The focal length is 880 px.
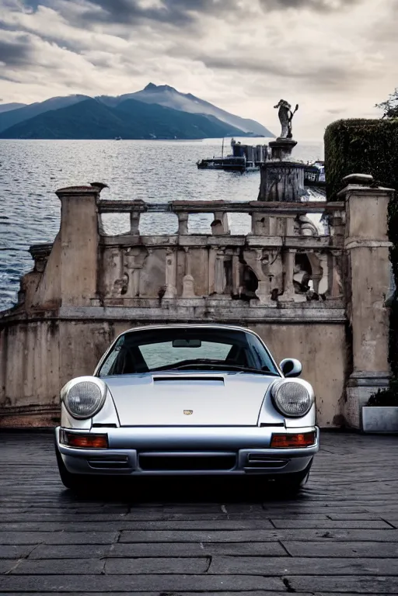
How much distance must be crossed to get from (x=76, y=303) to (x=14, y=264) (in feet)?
110

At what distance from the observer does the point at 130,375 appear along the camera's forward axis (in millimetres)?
6293

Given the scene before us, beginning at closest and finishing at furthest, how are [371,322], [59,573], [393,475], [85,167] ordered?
[59,573], [393,475], [371,322], [85,167]

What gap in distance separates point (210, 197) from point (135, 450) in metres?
47.4

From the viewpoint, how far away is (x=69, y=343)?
38.9 ft

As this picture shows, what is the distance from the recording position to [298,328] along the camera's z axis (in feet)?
39.3

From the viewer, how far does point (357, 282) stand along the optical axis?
11.9 m

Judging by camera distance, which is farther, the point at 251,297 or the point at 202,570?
the point at 251,297

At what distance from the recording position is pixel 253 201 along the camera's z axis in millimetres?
12430

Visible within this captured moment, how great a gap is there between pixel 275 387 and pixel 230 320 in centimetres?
604

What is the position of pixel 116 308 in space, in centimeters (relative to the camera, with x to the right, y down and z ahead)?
(-112, 14, 1186)

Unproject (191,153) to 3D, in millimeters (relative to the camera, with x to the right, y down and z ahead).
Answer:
(-655, -12858, 78000)

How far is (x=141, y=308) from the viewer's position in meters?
11.9

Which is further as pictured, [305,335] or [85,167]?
[85,167]

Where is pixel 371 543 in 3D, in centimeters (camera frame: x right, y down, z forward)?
(87, 124, 443)

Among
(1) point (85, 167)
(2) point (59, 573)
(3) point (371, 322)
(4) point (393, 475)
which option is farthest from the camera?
(1) point (85, 167)

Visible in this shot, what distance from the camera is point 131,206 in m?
12.0

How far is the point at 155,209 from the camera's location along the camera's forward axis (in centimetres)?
1224

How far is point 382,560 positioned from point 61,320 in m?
8.31

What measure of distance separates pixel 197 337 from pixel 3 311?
605 cm

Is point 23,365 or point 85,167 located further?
point 85,167

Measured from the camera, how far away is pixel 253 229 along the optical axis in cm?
1328

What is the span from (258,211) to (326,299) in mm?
1562
